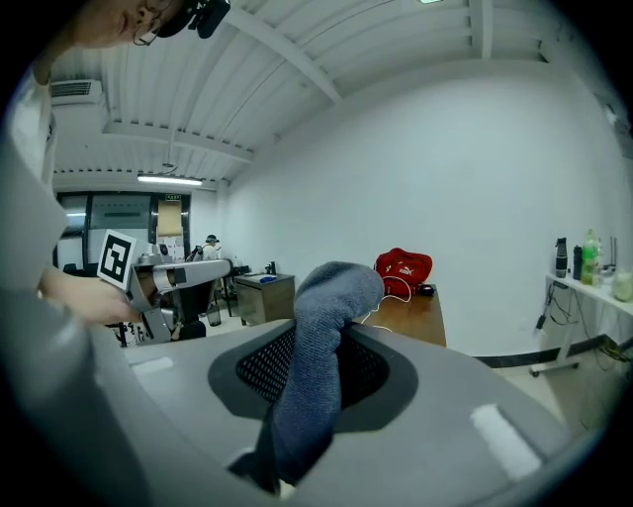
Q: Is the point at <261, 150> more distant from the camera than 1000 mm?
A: yes
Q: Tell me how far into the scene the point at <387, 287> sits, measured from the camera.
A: Estimated at 93 cm.
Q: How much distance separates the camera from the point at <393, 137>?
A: Maybe 110 cm.
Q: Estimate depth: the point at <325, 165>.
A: 159 cm, roughly.
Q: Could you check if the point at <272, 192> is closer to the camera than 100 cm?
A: no
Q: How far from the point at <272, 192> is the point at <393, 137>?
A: I'd say 182 cm.
